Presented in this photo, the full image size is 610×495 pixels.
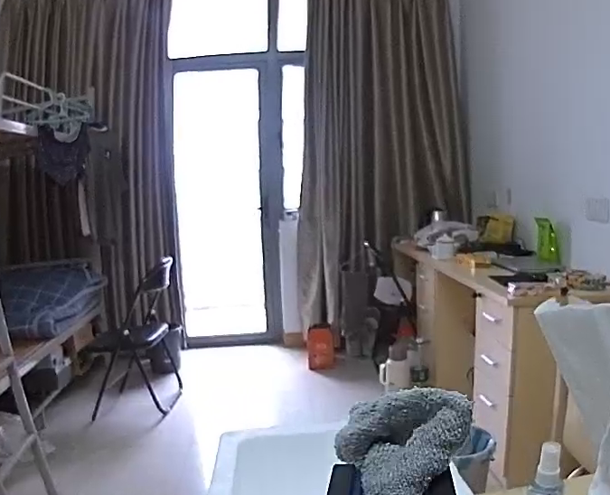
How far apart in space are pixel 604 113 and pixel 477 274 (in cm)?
85.1

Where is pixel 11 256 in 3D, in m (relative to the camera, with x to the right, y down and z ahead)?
(-2.072, -0.008, 3.536)

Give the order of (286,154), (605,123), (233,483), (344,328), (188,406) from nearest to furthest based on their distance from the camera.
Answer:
(233,483)
(605,123)
(188,406)
(344,328)
(286,154)

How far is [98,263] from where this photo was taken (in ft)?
11.491

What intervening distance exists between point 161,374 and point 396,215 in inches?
71.00

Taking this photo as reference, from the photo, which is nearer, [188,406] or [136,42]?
[188,406]

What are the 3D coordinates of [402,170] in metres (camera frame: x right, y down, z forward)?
(0.630, -0.516, 3.620)

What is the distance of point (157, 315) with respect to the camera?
11.558 ft

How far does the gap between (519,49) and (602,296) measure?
1674mm

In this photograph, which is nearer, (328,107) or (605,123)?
(605,123)

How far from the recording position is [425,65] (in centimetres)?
356.9

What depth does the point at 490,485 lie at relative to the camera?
5.992 ft

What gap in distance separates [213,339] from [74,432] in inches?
58.12

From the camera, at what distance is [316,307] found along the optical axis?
3633 millimetres

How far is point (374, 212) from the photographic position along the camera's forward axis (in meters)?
3.624

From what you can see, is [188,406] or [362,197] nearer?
[188,406]

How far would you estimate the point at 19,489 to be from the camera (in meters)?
1.887

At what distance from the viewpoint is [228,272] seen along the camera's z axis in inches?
151.26

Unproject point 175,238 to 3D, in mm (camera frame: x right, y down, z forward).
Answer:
(-867, -78, 3677)

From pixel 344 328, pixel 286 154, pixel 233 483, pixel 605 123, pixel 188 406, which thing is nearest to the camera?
pixel 233 483

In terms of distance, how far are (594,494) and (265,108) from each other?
374.0 cm

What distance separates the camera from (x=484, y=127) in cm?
330.4

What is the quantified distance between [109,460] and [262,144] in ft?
7.568
